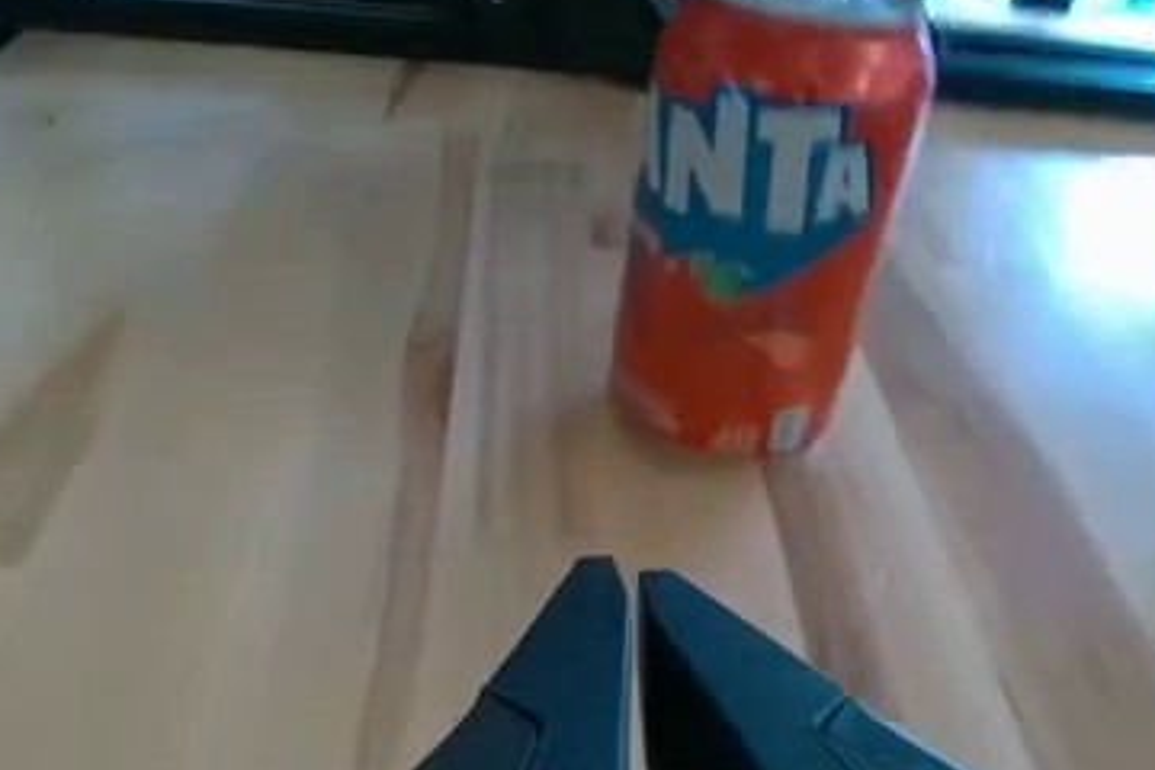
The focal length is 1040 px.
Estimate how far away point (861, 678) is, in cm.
23.5
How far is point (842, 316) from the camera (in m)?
0.268
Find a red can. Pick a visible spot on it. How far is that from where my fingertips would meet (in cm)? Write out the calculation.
Where the fingertips would meet: pixel (656, 608), depth ≈ 10.9 cm
Red can: pixel (797, 56), depth ≈ 22.3 cm
Forward = object depth − fingertip depth = 22.3 − 10.9 = 11.4 cm
Right of the fingertips ≈ 4.1 cm
Down from the fingertips ≈ -9.9 cm
Total distance = √(forward² + right² + down²) = √(11.4² + 4.1² + (-9.9)²) = 15.6 cm
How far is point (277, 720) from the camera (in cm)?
21.3
